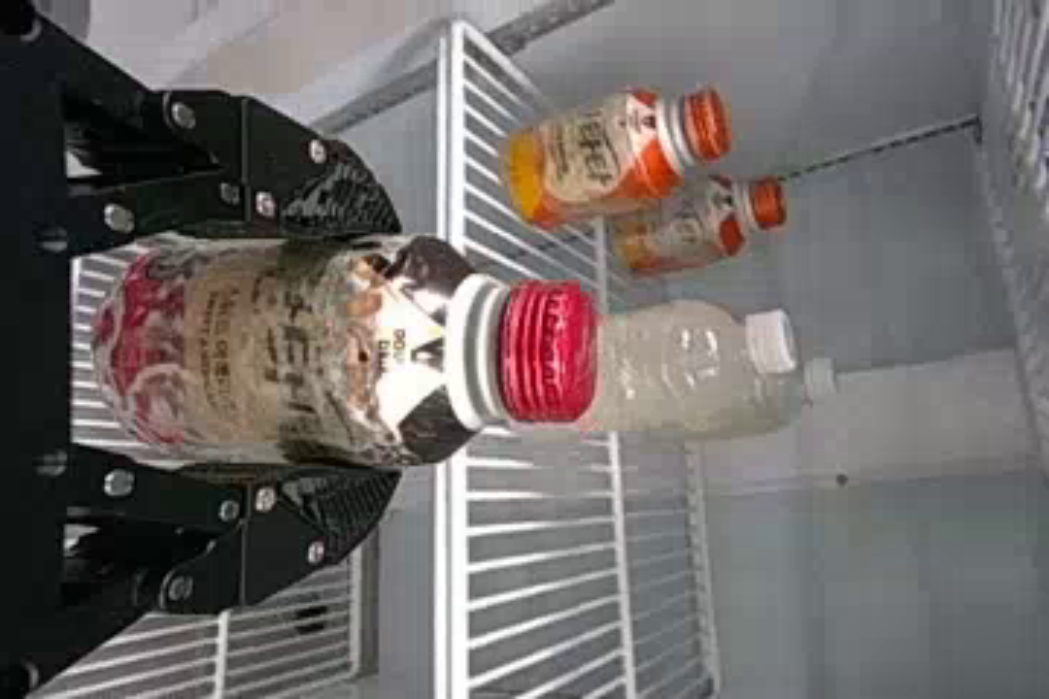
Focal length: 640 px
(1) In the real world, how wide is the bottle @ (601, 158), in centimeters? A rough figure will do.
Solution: 6
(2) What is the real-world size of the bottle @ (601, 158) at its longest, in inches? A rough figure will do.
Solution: 5
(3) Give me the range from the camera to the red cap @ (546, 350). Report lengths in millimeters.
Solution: 162
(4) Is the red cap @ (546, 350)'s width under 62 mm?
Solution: yes
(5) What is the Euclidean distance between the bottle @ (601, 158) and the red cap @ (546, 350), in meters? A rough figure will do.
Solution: 0.22
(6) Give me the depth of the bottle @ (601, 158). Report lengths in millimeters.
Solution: 350
